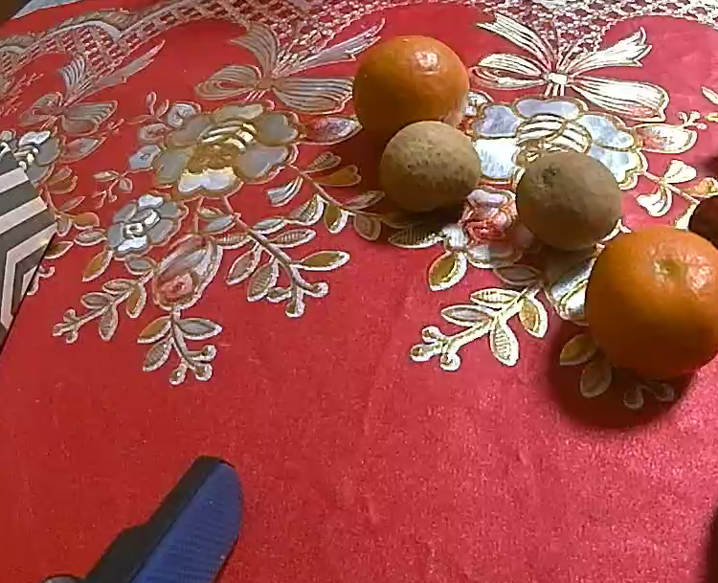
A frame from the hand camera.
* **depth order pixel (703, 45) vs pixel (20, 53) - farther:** pixel (20, 53)
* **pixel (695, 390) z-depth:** 4.4 in
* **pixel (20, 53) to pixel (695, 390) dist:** 15.0 in
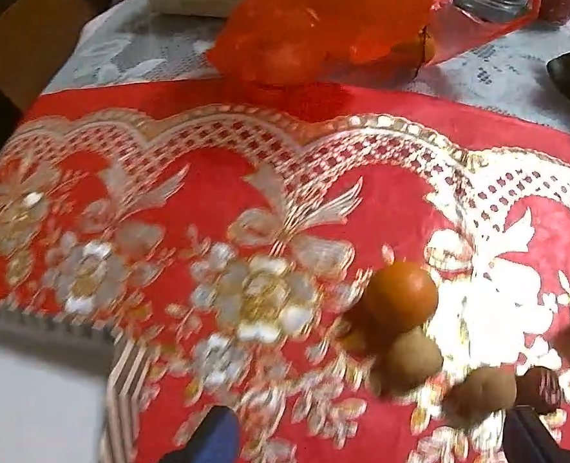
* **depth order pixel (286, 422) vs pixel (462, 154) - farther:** pixel (462, 154)
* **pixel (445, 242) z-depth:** 7.9 in
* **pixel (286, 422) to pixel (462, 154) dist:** 7.6 in
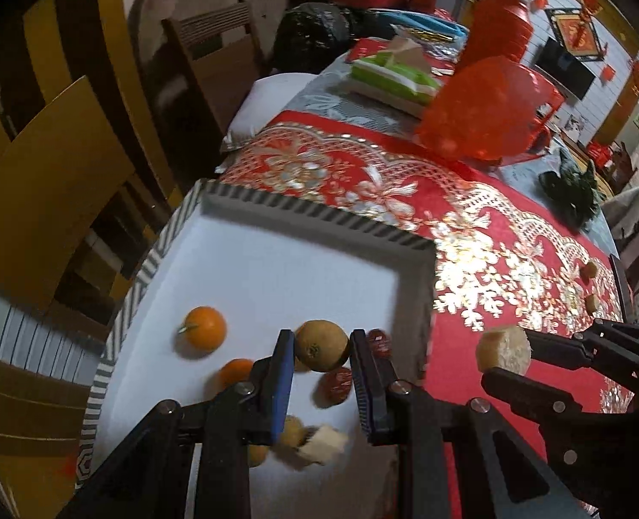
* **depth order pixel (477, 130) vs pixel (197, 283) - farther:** pixel (477, 130)
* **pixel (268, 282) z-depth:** 8.4 in
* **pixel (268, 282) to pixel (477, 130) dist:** 12.8 in
